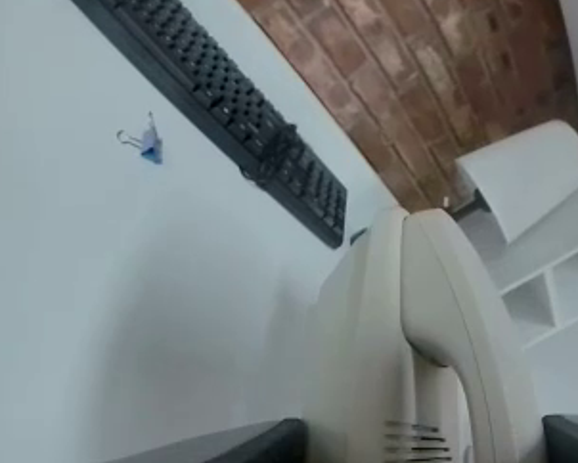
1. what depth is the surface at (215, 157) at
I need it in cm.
30.6
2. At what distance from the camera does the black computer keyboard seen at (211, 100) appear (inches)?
12.1
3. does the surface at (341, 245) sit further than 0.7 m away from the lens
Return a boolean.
False
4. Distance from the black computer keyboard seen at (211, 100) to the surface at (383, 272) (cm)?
27.6
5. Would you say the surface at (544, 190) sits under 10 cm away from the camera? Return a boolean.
False
